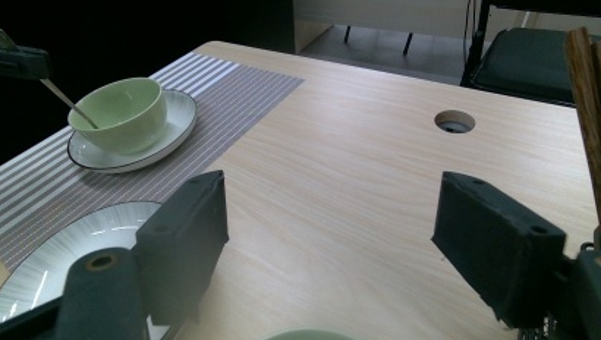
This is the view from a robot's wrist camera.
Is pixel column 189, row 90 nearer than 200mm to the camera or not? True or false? false
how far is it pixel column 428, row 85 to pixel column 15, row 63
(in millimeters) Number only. 497
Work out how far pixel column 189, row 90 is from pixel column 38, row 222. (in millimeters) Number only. 299
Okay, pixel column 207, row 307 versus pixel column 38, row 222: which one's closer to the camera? pixel column 207, row 307
